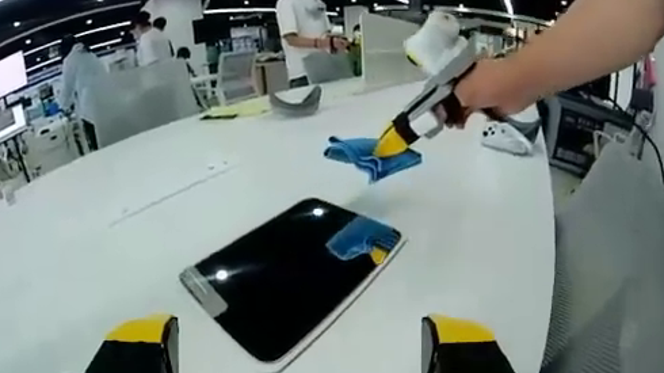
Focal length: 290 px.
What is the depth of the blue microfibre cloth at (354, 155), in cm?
37.7
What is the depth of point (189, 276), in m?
0.302
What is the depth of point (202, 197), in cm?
47.2
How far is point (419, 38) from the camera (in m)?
0.263
